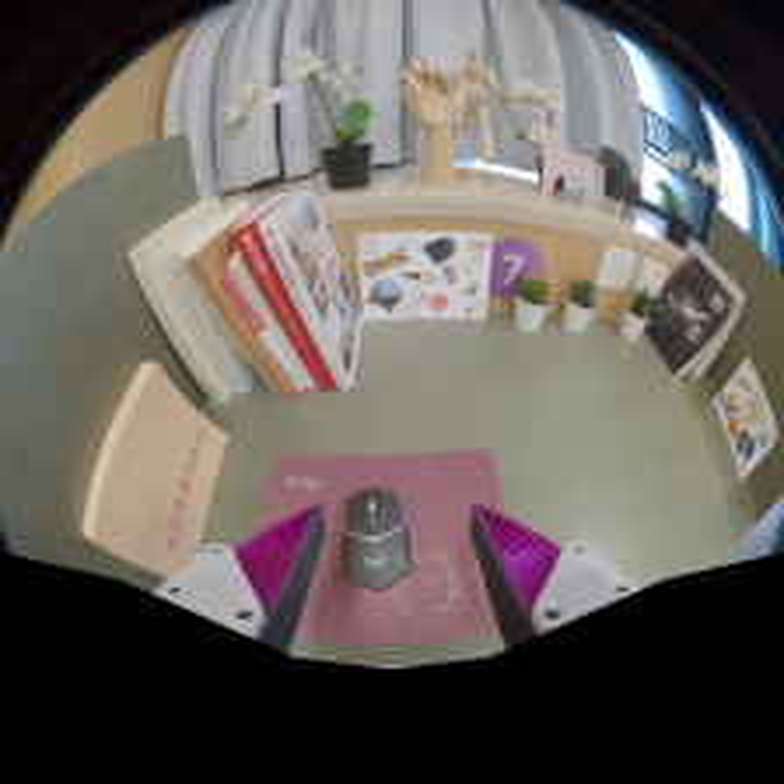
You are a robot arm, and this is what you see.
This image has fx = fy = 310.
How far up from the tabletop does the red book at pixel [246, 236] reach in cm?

24.0

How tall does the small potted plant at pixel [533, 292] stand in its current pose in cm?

9.1

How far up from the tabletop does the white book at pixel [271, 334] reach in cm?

19.7

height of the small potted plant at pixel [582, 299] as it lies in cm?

9.5

